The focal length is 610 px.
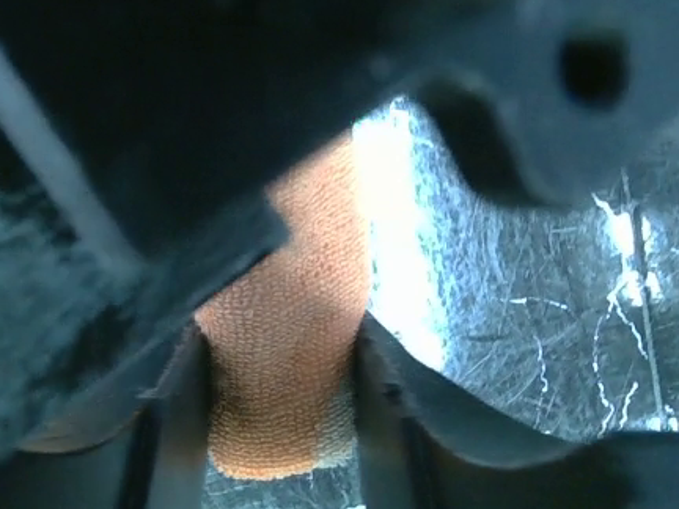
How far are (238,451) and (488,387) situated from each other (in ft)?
0.237

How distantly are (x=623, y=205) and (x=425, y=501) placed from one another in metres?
0.119

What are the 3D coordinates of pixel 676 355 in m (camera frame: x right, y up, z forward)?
(0.093, -0.028, 0.176)

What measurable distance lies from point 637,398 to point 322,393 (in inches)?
3.84

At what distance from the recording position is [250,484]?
0.555ft

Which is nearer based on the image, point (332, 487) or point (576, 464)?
point (576, 464)

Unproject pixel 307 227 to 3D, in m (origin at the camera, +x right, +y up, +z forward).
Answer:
(-0.007, 0.005, 0.122)

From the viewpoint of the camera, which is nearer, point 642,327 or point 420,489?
point 420,489

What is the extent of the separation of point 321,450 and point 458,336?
4.9cm

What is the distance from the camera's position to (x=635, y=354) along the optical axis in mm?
174

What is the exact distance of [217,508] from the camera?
169mm

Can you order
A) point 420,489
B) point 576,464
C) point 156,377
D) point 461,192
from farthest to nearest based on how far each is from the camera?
point 461,192 → point 156,377 → point 420,489 → point 576,464

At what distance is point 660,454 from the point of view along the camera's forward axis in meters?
0.035

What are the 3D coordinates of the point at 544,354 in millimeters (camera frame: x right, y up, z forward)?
(55, -27, 170)

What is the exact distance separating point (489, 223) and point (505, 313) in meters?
0.025

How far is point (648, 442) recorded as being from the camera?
0.035 meters

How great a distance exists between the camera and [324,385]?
134 mm

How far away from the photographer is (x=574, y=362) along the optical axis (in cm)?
17.2

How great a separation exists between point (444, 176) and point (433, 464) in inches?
3.82

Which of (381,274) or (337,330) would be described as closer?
(337,330)

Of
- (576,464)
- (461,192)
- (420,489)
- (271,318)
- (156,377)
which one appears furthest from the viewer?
(461,192)

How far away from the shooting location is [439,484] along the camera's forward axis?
6.4 centimetres

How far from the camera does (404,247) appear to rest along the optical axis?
0.516ft
